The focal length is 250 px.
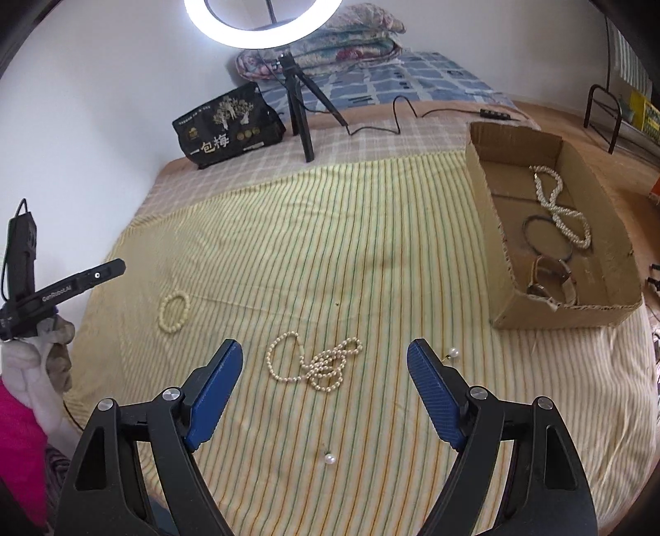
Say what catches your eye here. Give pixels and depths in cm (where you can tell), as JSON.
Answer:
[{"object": "cardboard box", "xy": [491, 198]}, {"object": "black bag", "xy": [226, 128], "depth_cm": 44.9}, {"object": "tangled pearl necklace", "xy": [315, 365]}]

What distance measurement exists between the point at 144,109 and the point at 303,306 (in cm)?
77.0

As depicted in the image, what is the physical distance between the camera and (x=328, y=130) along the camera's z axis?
1.472ft

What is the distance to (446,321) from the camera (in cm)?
19.7

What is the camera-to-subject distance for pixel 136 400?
0.760 feet

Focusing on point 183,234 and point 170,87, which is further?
point 170,87

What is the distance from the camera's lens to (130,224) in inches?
18.77

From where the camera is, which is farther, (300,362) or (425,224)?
(425,224)

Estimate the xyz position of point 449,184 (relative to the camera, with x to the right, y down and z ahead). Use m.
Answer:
(0.158, -0.114, 0.280)

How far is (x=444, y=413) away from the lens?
69mm

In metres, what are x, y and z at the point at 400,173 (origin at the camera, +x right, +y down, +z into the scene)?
(0.102, -0.136, 0.314)

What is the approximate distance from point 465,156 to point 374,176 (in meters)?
0.14

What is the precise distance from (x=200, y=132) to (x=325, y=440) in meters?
0.60

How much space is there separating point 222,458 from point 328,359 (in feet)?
0.47

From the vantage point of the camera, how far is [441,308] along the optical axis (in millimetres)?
204

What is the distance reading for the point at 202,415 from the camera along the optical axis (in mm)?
65

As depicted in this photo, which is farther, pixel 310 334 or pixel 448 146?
pixel 448 146

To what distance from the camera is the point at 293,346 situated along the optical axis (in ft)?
0.74
